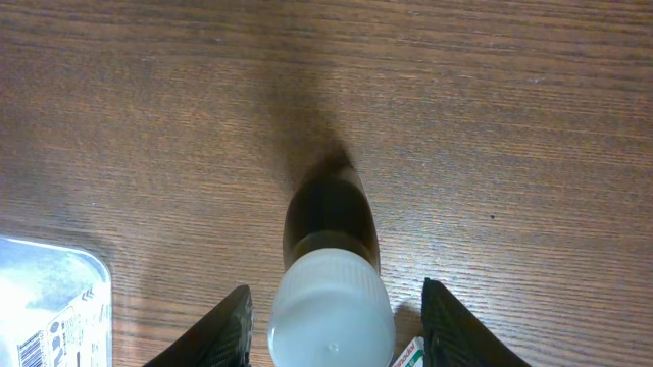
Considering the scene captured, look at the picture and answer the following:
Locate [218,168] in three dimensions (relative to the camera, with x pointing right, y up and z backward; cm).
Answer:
(-5.8, 0.7, -18.4)

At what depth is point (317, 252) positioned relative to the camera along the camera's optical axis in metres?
0.088

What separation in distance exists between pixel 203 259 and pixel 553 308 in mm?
210

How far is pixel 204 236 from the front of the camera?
0.629 feet

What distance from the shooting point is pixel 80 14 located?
0.169 m

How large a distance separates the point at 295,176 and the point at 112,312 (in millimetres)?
144

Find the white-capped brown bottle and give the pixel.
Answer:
[332, 220]

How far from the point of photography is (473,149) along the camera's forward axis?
17.9 centimetres

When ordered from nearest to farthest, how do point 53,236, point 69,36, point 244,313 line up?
point 244,313 → point 69,36 → point 53,236

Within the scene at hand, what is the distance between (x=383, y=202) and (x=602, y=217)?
4.88 inches

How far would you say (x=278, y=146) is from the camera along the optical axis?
181 millimetres

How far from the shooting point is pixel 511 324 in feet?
0.652

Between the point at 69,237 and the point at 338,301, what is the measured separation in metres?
0.194

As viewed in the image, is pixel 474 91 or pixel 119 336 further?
pixel 119 336

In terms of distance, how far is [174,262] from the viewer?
0.196 metres

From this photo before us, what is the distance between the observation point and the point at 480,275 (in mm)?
193

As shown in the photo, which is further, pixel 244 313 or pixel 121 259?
pixel 121 259

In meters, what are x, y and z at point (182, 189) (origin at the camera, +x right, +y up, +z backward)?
(-0.080, -0.004, -0.187)
